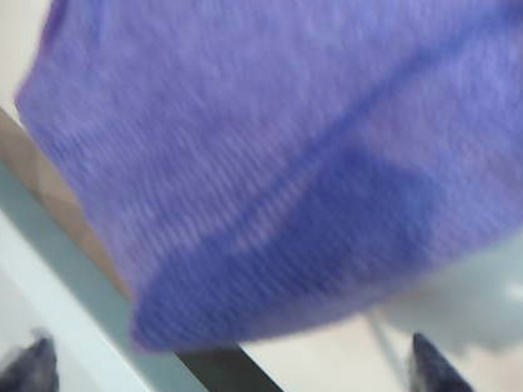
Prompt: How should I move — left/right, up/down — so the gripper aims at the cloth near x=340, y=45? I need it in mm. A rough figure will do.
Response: Right: 20 mm, up: 24 mm.

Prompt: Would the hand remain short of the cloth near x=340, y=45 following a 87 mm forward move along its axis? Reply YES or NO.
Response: NO.

